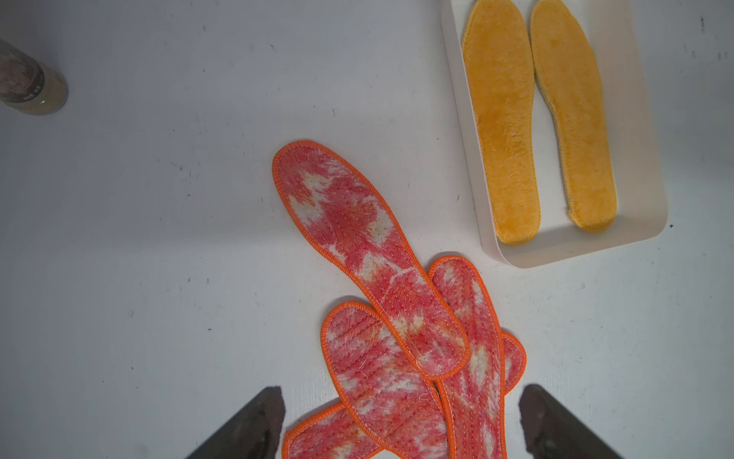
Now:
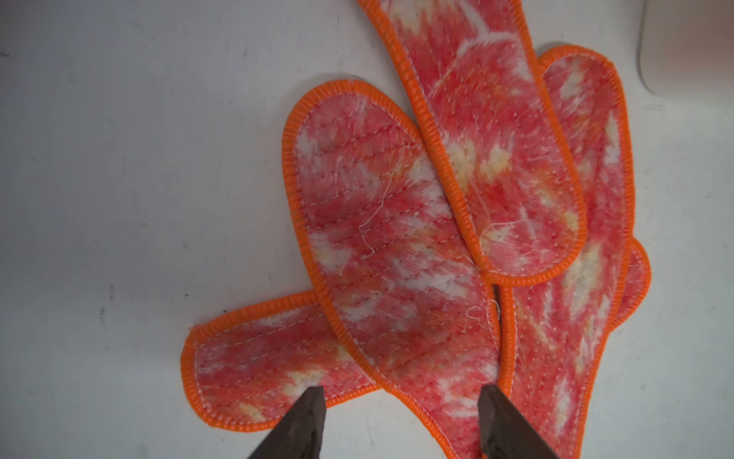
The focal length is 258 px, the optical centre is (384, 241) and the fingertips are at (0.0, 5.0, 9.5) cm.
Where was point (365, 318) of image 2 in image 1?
[369, 411]
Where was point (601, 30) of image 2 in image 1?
[459, 240]
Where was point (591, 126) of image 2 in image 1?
[464, 288]
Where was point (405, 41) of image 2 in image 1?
[366, 284]
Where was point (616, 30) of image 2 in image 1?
[466, 238]
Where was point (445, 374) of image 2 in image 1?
[416, 434]
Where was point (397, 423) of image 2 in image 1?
out of view
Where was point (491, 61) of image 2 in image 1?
[405, 281]
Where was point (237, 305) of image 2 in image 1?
[306, 416]
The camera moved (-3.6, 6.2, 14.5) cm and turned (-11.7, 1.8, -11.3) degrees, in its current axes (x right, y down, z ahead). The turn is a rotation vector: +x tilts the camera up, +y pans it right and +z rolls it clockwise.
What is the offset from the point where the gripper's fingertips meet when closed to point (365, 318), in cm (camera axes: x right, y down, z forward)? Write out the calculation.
Match in image 1: (369, 411)
Lens distortion: small, but non-square pixels can throw off triangulation
Depth ~ 12.7 cm
Right of the camera ~ -0.9 cm
Down from the camera ~ 3.5 cm
From the fingertips = (right, down, depth) - fingertips = (-0.9, 3.5, 12.7) - (0.0, 5.0, 9.5) = (-0.9, -1.5, 3.2) cm
Would the fingertips close on that exact spot? no
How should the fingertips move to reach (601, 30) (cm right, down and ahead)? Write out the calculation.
Match in image 1: (459, 240)
Lens distortion: small
Corrected for the turn = (459, 240) rotated by (11.7, -1.8, 11.3) degrees = (455, 201)
Shift in y = 201 - 30 = 171 px
Pixels from centre = 201 - 241 = -40 px
Depth = (focal length * move down - pixels from centre * move ahead) / shift = (258 * 6.2 - (-40) * 14.5) / 171 = (1599.6 - (-580)) / 171 = 2179.6 / 171 = 12.7 cm
Right of the camera ~ 10.7 cm
Down from the camera ~ -9.8 cm
From the fingertips = (right, down, depth) - fingertips = (10.7, -9.8, 12.7) - (0.0, 5.0, 9.5) = (10.7, -14.8, 3.2) cm
Would the fingertips close on that exact spot? no
